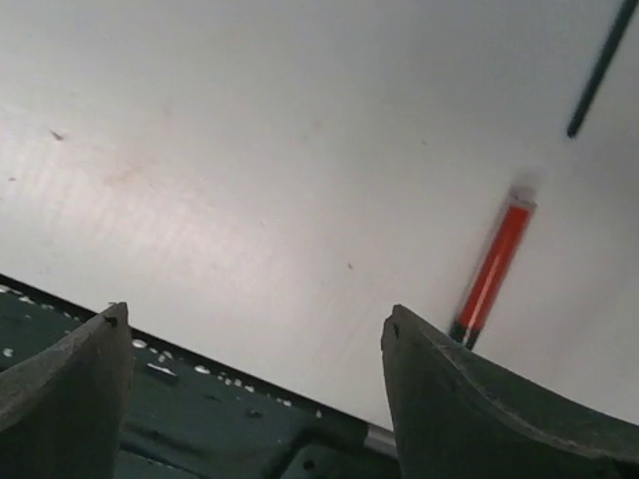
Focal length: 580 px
What distance is pixel [110, 452] from the camera at?
12.0 centimeters

Say whether pixel [564, 250] sits closer to the lens than pixel [23, 306] does. (yes/no)
no

Of pixel [116, 367] and pixel [412, 100], which lies nearer to the camera?
pixel [116, 367]

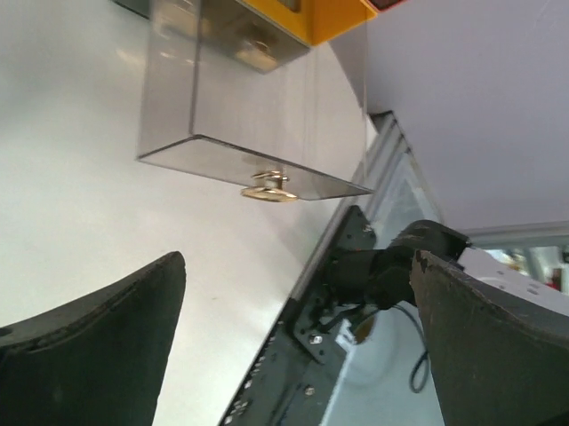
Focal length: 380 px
What distance is pixel [494, 401] from the camera at?
8.3 centimeters

Say whether pixel [52, 160] sits closer to the lens than pixel [436, 193] does. (yes/no)
yes

Of pixel [473, 86] and pixel [37, 331], which lies nearer to the camera?
pixel [37, 331]

